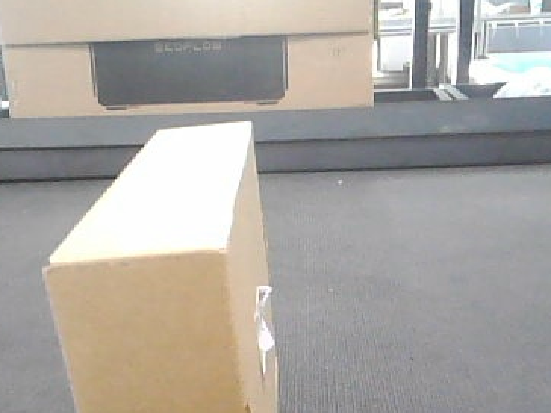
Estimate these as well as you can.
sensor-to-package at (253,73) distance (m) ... 0.961
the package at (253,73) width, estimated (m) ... 0.087
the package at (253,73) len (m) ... 0.476
